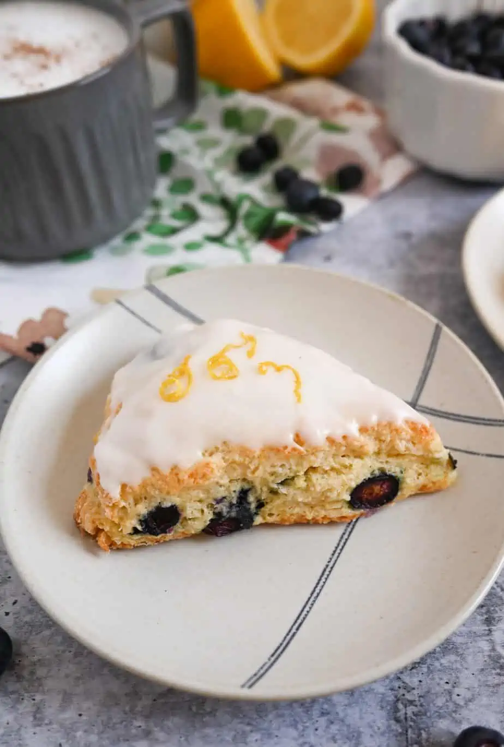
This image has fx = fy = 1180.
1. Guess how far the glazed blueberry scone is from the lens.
34.0 cm
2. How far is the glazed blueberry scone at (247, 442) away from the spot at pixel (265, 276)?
9.1 cm
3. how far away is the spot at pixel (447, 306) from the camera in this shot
43.4 cm
